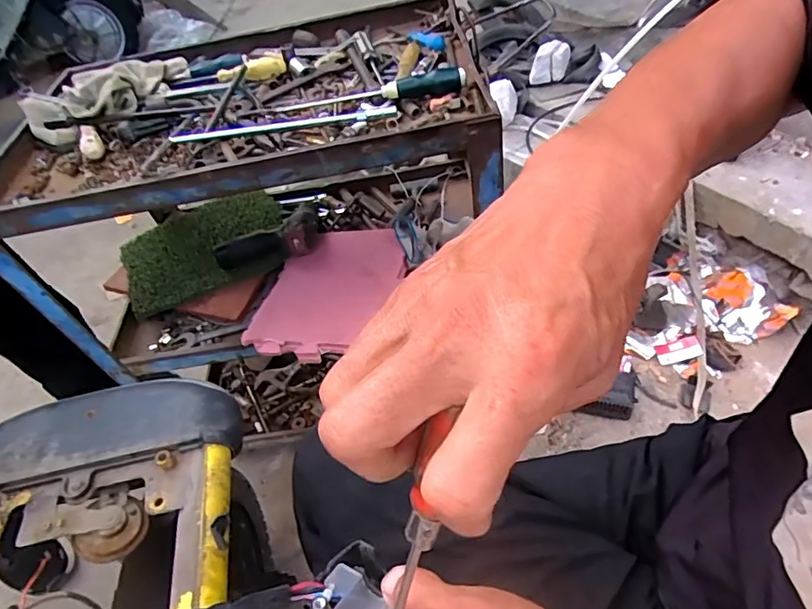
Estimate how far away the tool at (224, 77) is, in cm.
73.9
